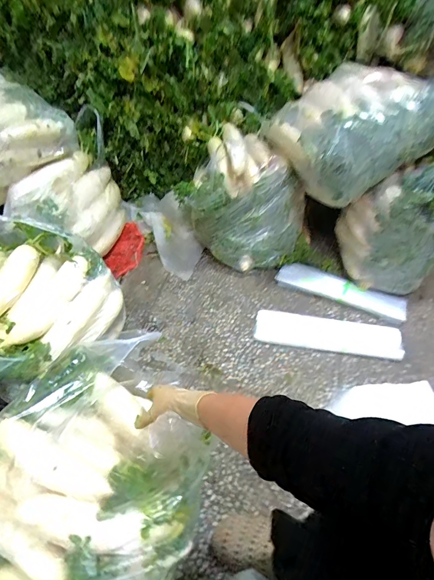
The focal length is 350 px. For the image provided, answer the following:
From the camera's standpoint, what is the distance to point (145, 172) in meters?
1.297

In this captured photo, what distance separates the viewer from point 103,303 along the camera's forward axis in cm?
82.5

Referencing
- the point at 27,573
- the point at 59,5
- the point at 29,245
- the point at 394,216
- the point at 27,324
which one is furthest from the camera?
the point at 59,5

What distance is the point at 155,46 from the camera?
1.094 metres

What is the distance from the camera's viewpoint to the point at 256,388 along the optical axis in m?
0.921

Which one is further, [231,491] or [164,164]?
[164,164]

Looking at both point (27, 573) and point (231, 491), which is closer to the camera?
point (27, 573)

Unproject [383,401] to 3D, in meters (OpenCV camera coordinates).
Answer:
(0.427, 0.287, 0.887)

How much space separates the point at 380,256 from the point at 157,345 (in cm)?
69.8

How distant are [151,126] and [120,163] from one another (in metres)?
0.174

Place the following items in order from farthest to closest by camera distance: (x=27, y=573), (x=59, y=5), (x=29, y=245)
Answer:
(x=59, y=5)
(x=29, y=245)
(x=27, y=573)

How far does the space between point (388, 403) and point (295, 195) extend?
686 millimetres

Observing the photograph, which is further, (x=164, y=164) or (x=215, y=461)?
(x=164, y=164)

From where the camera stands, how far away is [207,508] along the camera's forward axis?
0.743m

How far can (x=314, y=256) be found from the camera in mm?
1183

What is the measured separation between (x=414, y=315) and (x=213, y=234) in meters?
0.671

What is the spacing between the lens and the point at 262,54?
1148 mm

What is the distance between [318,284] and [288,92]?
0.643 metres

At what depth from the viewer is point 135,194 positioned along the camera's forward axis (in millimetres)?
1344

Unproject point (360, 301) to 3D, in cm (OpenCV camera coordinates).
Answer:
(44.4, 3.6, 106.8)

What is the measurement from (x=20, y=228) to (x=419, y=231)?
3.353 feet

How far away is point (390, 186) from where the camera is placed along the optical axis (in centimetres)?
95.5

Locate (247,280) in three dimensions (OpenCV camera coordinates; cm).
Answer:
(10.2, -3.1, 115.6)
